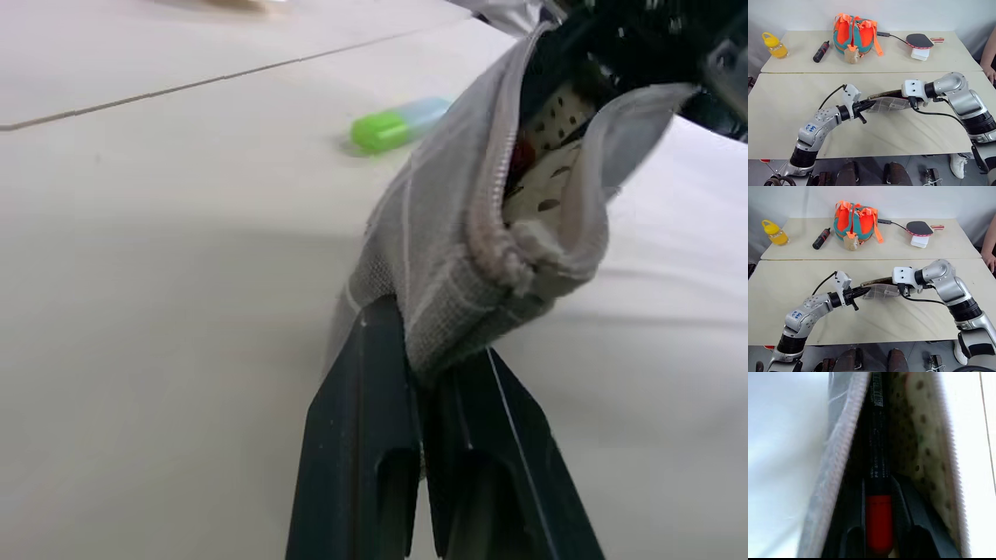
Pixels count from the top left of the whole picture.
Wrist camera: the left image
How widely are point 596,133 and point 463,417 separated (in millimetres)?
62

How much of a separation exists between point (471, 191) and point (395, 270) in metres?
0.026

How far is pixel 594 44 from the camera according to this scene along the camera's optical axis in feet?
0.410

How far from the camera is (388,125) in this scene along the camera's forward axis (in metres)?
0.294

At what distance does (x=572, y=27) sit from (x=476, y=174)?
0.078m

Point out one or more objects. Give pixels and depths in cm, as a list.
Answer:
- light green marker [398,122]: 29.9 cm

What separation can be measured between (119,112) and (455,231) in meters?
0.255

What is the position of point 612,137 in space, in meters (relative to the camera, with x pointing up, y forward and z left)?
(0.030, 0.094, -0.049)

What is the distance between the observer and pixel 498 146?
7.3 cm

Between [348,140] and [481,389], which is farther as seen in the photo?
[348,140]

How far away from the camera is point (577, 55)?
0.121 m

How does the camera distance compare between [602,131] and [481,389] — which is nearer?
[481,389]

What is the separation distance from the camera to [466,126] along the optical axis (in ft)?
0.273

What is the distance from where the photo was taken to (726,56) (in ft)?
0.407

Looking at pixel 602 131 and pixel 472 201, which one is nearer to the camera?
pixel 472 201

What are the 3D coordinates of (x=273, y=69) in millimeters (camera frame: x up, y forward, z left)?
(162, 347, 76)

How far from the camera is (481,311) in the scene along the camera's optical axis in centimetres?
6.1

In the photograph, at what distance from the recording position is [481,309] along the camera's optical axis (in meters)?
0.061
